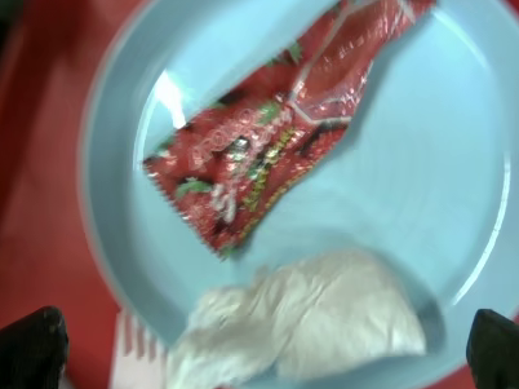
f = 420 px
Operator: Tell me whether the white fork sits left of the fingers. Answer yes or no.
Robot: Yes.
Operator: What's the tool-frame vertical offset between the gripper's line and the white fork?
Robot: Down by 8.5 cm.
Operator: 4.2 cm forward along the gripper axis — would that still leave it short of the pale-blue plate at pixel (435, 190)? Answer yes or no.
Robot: Yes.
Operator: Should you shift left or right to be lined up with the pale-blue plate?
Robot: Right.
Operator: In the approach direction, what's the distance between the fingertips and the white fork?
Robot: About 6.0 cm.
